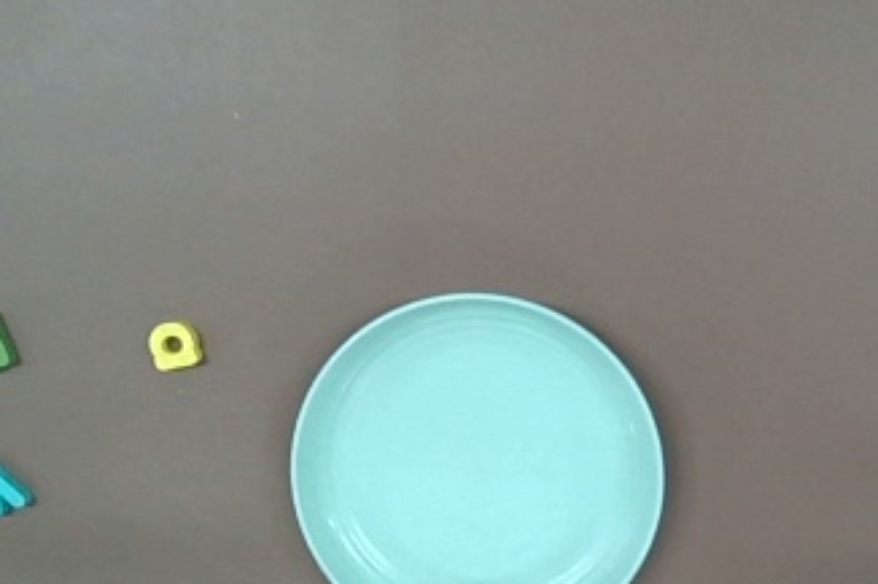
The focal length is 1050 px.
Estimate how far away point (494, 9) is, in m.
0.54
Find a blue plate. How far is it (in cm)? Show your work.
Location: (478, 466)
Endpoints: (292, 473), (663, 473)
Size in the image = 663 − 292 = 371 px
Real size ≈ 19.9 cm
Depth = focal length × real size / size in the image = 1050 × 19.9 / 371 = 56.3 cm
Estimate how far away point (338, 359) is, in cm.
54.4
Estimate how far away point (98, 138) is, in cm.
55.4
